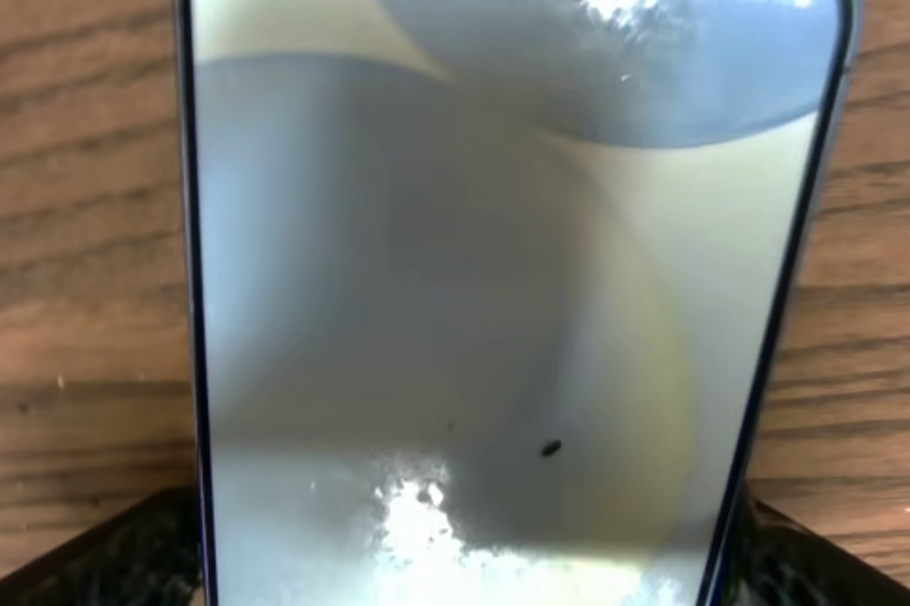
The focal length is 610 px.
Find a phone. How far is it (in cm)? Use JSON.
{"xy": [507, 149], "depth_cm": 7.1}
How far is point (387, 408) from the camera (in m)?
0.081
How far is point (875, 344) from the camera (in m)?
0.085
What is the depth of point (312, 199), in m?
0.073
